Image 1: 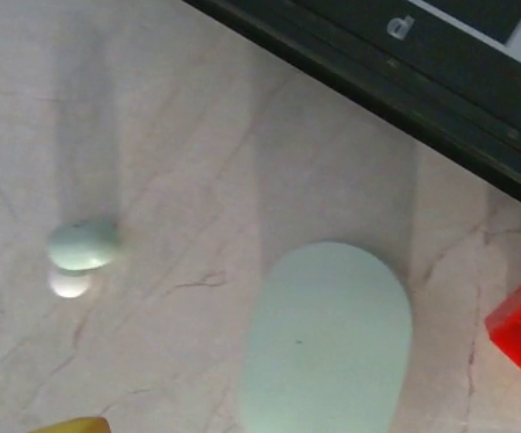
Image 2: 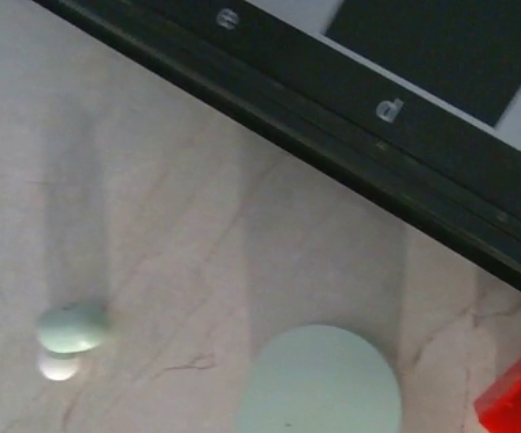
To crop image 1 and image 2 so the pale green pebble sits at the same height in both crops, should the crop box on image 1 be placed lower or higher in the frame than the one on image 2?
higher
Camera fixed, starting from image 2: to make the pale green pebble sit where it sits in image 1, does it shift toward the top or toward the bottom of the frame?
toward the top
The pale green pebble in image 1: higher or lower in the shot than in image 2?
higher
